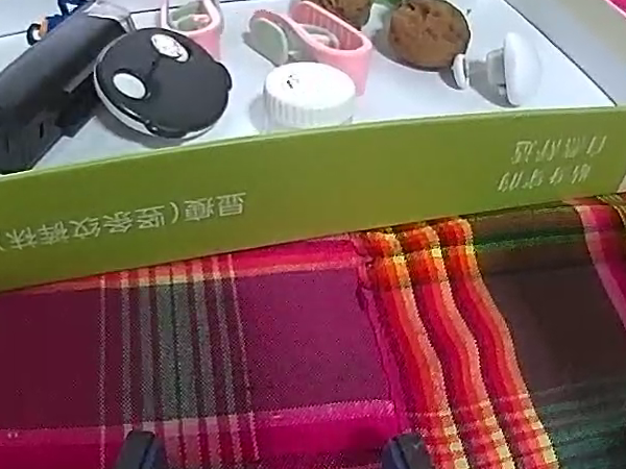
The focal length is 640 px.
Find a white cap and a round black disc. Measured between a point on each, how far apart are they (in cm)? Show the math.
White cap: pixel (311, 97), depth ≈ 17.5 cm
Round black disc: pixel (165, 87), depth ≈ 17.9 cm
Gap across the image ≈ 4.2 cm
Depth gap = 17.9 - 17.5 = 0.4 cm
Total distance = sqrt(gap across the image^2 + depth gap^2) = sqrt(4.2^2 + 0.4^2) = 4.2 cm
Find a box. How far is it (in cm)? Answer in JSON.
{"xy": [274, 217], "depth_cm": 15.4}
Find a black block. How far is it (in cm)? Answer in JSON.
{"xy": [34, 97], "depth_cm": 16.5}
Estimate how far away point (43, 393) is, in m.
0.136
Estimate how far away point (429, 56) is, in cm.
21.5
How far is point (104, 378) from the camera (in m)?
0.139
